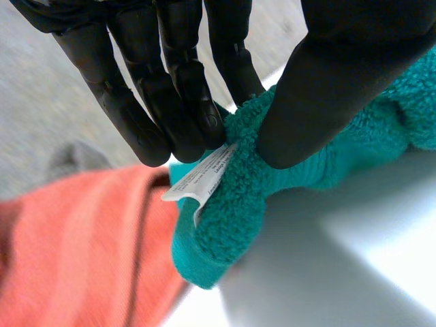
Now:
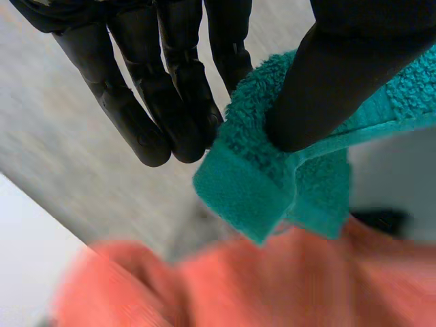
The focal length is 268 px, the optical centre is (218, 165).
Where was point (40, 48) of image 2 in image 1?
out of view
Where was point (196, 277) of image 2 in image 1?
[30, 202]
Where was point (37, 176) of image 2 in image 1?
out of view
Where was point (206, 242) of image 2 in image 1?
[60, 179]
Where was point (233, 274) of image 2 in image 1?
[58, 198]
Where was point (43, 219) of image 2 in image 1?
out of view
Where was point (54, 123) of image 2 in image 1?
out of view
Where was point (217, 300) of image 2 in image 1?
[38, 218]
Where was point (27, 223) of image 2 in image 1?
out of view
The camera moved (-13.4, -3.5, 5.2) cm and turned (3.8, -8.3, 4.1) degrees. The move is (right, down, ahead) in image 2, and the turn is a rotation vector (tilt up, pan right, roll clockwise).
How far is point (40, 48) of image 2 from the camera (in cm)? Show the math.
Match in image 1: out of view, so can't triangulate
Estimated depth ≈ 47.9 cm
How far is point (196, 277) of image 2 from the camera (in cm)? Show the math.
Match in image 1: (30, 202)
Lens distortion: small
With the camera's turn undone = (30, 202) rotated by (-3.8, 8.3, -4.1) degrees = (84, 228)
Parallax in x = 84 − 196 = -112 px
Pixels from centre = 84 − 218 = -134 px
Depth = (focal length × move right − pixels from centre × move ahead) ÷ parallax = (268 × (-13.4) − (-134) × 5.2) ÷ (-112) = (-3591.2 − (-696.8)) ÷ (-112) = -2894.4 ÷ (-112) = 25.8 cm
